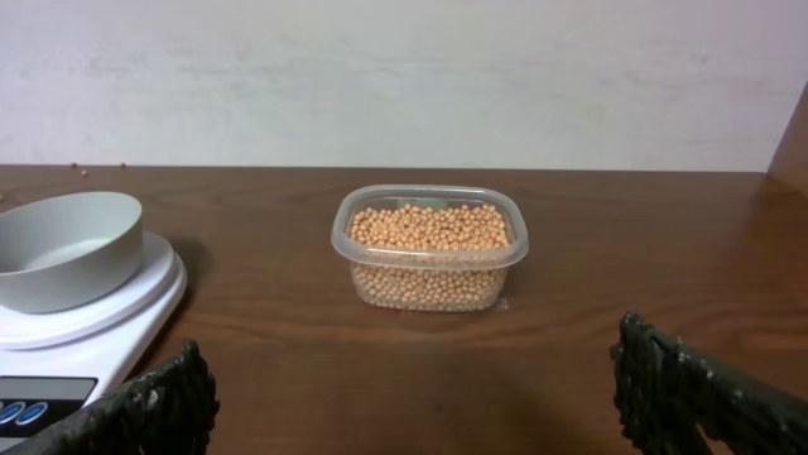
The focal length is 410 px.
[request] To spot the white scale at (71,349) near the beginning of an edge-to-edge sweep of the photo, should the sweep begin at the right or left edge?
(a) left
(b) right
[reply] (a) left
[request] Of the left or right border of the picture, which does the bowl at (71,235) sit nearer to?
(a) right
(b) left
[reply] (b) left
